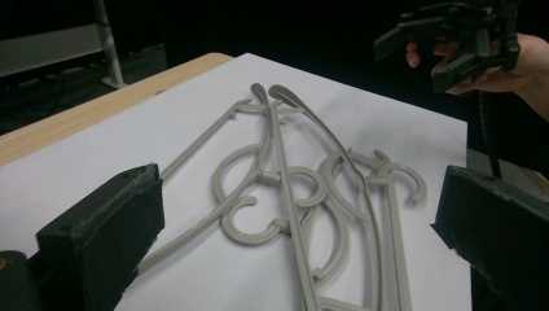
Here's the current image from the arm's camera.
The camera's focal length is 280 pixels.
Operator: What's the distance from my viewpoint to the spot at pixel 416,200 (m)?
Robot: Depth: 0.356 metres.
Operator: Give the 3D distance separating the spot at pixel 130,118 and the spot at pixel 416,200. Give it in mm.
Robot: Straight line: 427 millimetres.
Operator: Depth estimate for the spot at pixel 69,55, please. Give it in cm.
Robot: Estimated at 156.9 centimetres.
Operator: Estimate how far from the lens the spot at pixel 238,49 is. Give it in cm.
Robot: Roughly 120.3 centimetres from the viewpoint.
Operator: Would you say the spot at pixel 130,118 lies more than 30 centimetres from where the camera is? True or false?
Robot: True
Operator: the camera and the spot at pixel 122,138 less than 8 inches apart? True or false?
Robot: False
